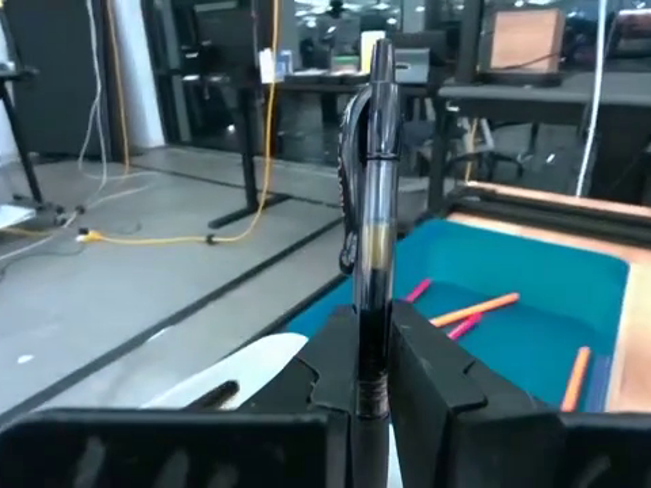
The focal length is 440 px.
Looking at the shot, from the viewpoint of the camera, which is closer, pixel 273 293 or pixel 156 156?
pixel 273 293

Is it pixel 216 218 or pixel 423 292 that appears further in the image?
pixel 216 218

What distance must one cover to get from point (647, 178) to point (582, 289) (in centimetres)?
58.3

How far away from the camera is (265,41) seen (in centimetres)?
206.9

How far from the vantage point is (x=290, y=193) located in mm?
3456

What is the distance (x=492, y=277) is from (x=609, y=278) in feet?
0.335

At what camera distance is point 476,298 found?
0.440 metres

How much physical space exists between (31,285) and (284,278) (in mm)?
1287

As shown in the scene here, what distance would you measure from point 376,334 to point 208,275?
225.6 cm

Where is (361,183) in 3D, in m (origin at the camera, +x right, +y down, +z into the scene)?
(0.008, -0.014, 0.102)

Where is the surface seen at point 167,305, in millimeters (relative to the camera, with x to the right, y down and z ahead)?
(-725, 284, 2019)

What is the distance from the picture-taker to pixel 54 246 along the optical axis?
266.4 cm

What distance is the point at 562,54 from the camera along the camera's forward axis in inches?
41.36

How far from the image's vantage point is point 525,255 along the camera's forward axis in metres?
0.419

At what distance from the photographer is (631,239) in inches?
21.66

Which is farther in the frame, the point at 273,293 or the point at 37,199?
the point at 37,199

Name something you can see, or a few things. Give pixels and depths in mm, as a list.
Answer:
- black pen [370, 204]: 98 mm

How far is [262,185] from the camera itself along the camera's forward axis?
3508 mm
